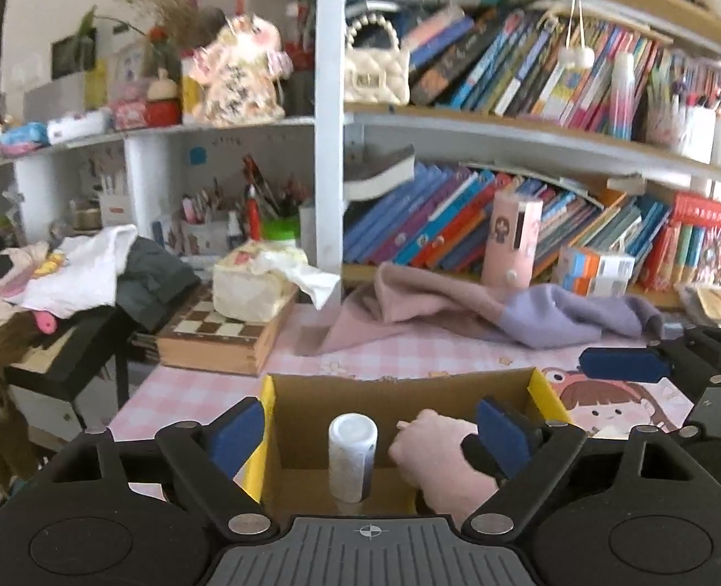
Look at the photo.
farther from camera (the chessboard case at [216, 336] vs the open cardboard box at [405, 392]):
The chessboard case.
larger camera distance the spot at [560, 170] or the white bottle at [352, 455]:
The spot at [560, 170].
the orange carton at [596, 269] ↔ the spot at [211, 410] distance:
0.643 m.
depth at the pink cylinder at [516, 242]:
0.610 m.
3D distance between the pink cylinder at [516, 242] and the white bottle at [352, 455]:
0.466 m.
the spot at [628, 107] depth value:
0.544 m.
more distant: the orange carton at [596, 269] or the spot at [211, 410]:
The orange carton at [596, 269].
